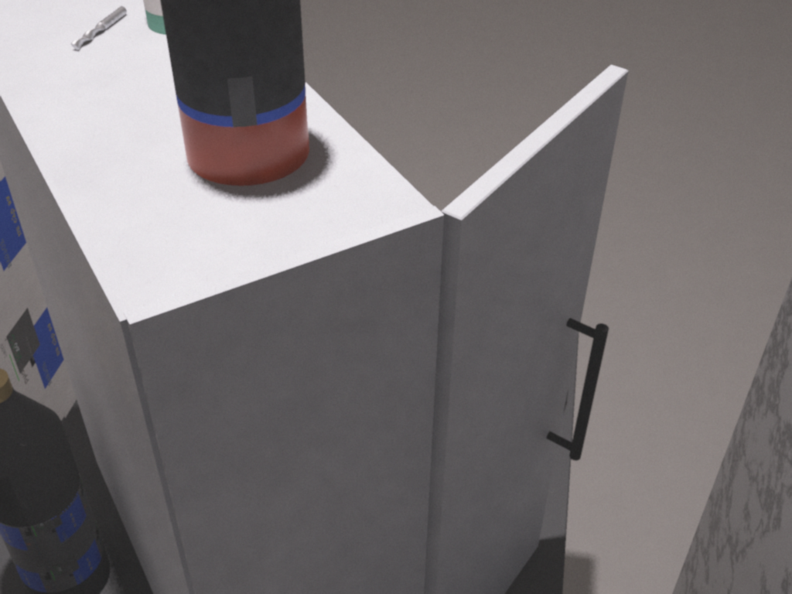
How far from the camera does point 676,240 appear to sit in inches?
113.76

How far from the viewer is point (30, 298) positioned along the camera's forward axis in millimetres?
1311

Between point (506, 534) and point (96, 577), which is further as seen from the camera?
point (96, 577)

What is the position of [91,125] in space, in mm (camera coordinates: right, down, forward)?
(-196, -110, 603)

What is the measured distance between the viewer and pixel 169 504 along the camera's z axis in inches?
22.29

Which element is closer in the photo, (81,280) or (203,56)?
(203,56)

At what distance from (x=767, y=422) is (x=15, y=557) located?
0.937m

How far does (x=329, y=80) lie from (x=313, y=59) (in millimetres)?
191

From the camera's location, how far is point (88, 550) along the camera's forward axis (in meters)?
0.964

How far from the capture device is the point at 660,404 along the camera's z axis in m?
2.382

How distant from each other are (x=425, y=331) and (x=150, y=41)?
309mm

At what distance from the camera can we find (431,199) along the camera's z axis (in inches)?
119.83

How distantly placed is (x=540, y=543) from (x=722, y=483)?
526 mm

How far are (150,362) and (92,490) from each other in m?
0.698

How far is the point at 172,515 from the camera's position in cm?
57.3

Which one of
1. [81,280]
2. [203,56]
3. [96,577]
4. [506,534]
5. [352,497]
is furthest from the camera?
[96,577]

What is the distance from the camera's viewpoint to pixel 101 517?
1083 mm

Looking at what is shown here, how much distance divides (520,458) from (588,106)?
34.8 cm

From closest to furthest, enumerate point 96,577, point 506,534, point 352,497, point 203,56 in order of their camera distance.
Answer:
point 203,56 < point 352,497 < point 506,534 < point 96,577

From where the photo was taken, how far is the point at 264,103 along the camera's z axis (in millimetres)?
522

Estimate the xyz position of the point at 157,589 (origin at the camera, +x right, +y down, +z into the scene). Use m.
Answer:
(-0.236, 0.290, 0.927)

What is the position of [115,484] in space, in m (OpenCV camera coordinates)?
(-0.286, 0.191, 0.956)

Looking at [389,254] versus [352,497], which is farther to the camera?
[352,497]
